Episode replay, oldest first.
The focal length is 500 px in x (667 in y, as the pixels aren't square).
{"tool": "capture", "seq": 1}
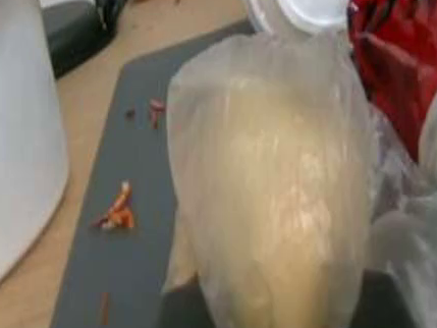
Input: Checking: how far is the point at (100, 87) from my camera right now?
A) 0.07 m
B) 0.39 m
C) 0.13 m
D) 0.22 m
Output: B
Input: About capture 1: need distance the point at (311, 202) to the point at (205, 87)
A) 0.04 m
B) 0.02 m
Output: A
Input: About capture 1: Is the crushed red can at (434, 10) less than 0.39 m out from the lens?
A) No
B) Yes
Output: B
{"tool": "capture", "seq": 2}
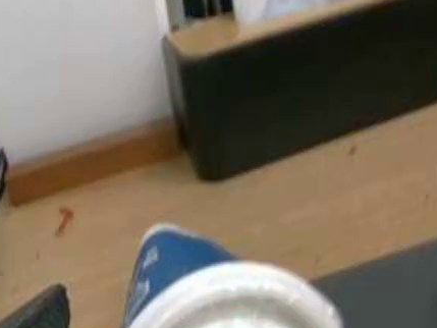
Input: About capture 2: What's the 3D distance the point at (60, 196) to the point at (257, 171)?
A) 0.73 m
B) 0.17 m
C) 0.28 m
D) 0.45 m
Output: B
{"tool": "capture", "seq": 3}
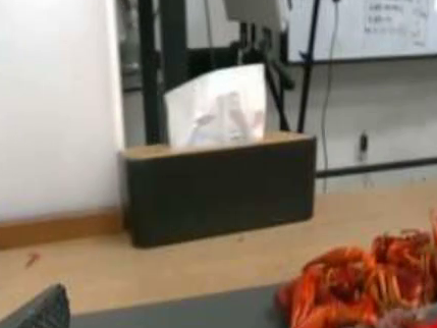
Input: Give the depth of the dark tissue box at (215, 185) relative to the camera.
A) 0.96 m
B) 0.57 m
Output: B
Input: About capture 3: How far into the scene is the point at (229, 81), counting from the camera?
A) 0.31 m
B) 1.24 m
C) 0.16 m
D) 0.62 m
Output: D
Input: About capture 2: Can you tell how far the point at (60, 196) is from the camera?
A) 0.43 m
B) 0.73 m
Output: A
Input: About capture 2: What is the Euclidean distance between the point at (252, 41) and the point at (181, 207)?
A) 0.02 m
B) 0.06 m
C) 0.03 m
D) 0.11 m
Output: D
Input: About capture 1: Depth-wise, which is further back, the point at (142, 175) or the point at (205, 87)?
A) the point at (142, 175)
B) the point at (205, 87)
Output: A
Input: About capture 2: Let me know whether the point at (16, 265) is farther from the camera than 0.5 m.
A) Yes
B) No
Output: B
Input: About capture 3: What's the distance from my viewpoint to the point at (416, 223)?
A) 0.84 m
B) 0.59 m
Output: B
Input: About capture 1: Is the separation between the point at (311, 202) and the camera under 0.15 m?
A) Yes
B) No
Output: A
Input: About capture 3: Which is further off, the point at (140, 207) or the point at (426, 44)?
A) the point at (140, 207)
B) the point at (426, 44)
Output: B
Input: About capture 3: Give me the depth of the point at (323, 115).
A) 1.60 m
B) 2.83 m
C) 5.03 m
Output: B
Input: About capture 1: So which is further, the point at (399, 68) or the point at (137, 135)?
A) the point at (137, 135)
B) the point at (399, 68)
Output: A
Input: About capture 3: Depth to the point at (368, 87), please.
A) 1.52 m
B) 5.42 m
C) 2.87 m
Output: C
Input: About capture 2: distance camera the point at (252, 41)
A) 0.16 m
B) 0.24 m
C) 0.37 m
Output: C
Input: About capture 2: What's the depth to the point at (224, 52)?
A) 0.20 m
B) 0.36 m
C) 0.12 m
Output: B
